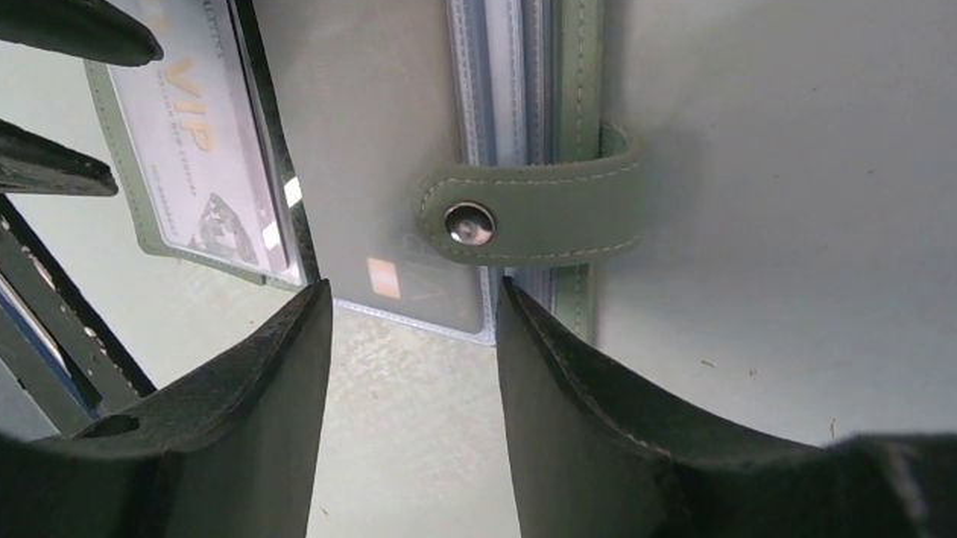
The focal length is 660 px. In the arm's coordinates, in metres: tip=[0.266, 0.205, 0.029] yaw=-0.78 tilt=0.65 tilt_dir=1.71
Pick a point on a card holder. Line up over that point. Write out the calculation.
Card holder: pixel (546, 237)
Spot straight below the gripper: (431, 279)
Gap right in the image ~ 0.031 m
Gap up in the image ~ 0.026 m
Image right, in the arm's axes = (cos(yaw), sin(yaw)) = (cos(-0.78), sin(-0.78)) = (0.711, -0.703)
Image up, in the arm's axes = (-sin(yaw), cos(yaw)) = (0.703, 0.711)
Move = gap right * image right + gap up * image up = 0.031 * (0.711, -0.703) + 0.026 * (0.703, 0.711) = (0.040, -0.003) m
Goal = tip + move = (0.266, 0.205) + (0.040, -0.003) = (0.306, 0.202) m
Length of the move = sqrt(0.040**2 + (-0.003)**2) = 0.040 m
Lined up before the move (within 0.02 m)? 0.040 >= 0.02, so no
